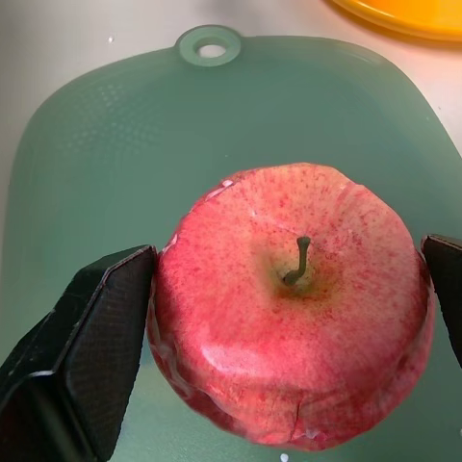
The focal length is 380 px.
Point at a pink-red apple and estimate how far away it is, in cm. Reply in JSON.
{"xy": [295, 350], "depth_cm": 7.5}
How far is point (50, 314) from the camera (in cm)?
6.4
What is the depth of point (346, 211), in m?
0.095
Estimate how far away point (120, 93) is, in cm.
20.5
